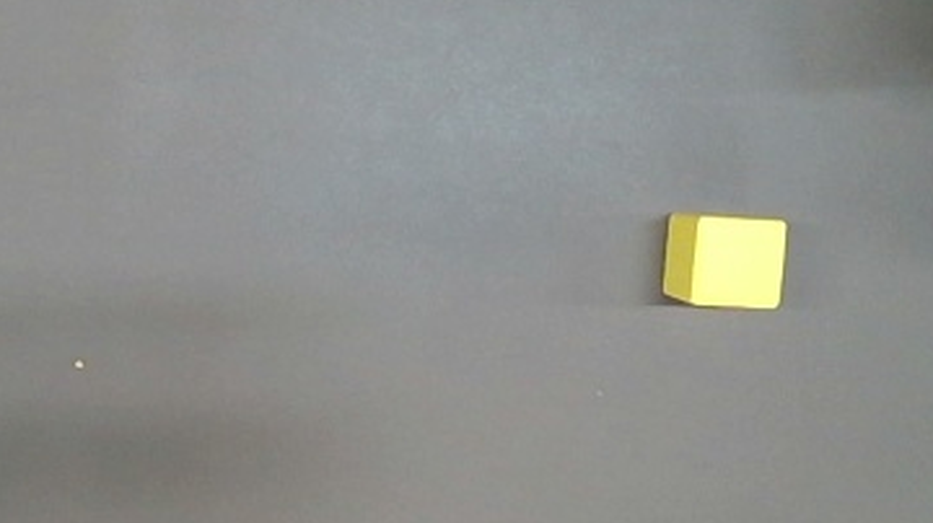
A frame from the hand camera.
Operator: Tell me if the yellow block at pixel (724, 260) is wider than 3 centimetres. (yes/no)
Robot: yes
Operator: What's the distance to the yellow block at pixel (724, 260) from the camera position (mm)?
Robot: About 551 millimetres.
